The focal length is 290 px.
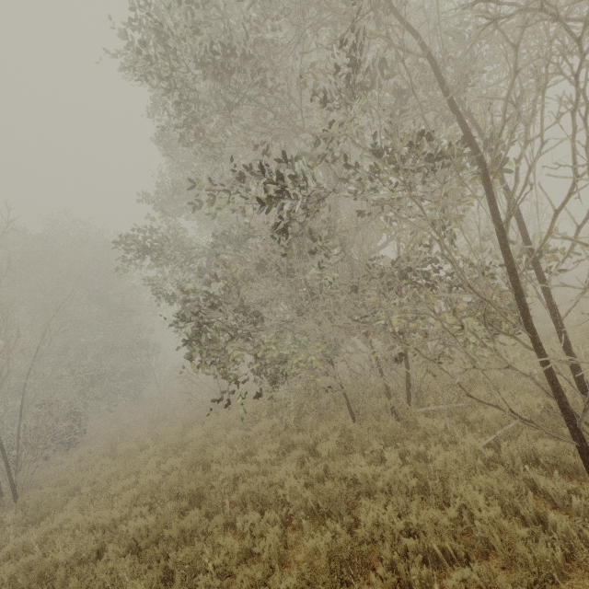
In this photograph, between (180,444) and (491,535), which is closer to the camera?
(491,535)

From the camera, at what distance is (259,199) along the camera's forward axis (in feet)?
13.5

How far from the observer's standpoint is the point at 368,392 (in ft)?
30.1

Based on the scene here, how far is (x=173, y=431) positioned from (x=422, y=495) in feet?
33.7

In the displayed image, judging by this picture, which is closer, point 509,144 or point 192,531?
point 509,144

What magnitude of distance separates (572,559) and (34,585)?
7746 millimetres

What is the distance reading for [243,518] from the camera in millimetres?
5359

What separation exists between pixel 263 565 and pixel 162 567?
180 cm

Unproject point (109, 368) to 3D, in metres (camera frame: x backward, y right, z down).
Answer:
(-21.98, -13.84, 5.53)

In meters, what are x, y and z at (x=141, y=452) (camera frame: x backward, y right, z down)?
(-11.05, -5.75, 5.92)

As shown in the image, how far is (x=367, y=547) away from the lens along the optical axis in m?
3.87

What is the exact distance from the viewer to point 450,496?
425 centimetres

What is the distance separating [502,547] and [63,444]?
62.0 feet

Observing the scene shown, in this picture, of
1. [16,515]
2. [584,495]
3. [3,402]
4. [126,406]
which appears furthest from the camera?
[126,406]

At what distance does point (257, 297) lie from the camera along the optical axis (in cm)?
842

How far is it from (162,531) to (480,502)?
18.3 feet

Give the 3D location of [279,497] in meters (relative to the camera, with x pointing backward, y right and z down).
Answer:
(-5.50, -0.28, 3.79)

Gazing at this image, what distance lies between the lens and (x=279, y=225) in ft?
15.1

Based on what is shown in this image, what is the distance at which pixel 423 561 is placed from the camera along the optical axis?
12.2 feet

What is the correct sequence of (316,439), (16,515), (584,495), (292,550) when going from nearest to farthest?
(584,495)
(292,550)
(316,439)
(16,515)

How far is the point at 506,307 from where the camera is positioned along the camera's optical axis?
3.83m

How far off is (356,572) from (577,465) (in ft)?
11.5

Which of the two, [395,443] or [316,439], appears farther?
[316,439]
